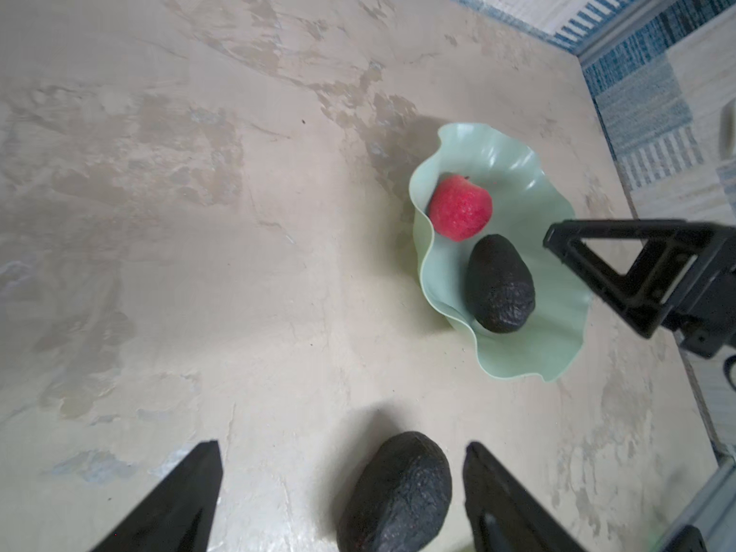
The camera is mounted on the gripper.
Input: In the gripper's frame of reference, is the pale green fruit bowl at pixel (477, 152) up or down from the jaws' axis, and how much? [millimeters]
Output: Up 49 mm
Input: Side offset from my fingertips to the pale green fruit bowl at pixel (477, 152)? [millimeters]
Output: Right 141 mm
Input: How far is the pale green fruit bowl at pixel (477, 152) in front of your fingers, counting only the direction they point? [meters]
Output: 0.277 m
